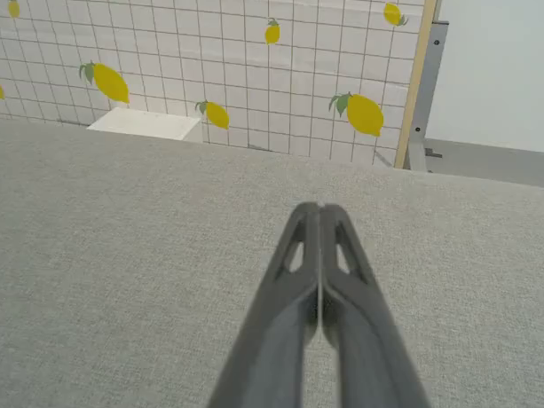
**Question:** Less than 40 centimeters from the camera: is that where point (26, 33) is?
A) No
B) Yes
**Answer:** A) No

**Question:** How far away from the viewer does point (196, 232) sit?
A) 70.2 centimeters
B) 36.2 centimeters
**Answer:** B) 36.2 centimeters

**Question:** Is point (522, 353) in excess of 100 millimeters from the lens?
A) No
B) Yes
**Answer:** B) Yes

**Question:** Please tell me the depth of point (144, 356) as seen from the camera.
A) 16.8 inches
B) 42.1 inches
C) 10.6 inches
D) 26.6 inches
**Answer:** C) 10.6 inches

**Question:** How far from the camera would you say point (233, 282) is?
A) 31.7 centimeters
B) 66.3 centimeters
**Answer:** A) 31.7 centimeters

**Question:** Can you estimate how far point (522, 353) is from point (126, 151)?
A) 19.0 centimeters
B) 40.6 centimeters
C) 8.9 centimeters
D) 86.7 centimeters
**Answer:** B) 40.6 centimeters

